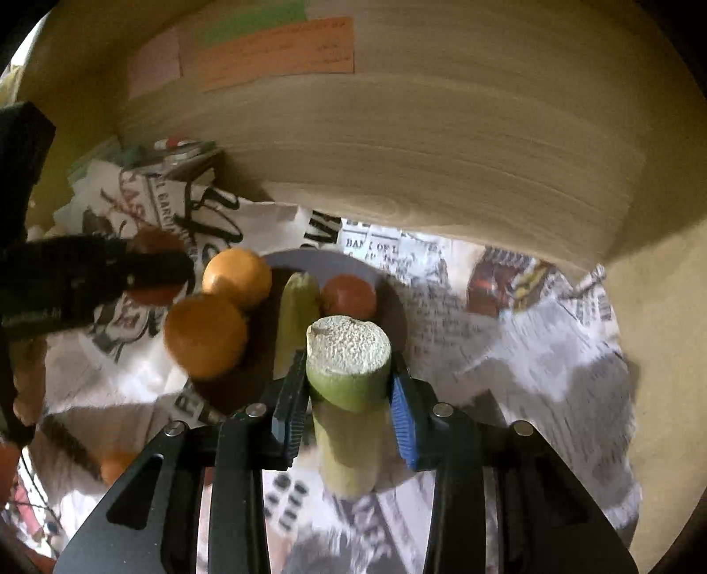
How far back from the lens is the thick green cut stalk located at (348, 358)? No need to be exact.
Estimated at 4 in.

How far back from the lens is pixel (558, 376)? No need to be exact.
Estimated at 8 in.

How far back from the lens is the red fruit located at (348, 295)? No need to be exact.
Estimated at 8 in.

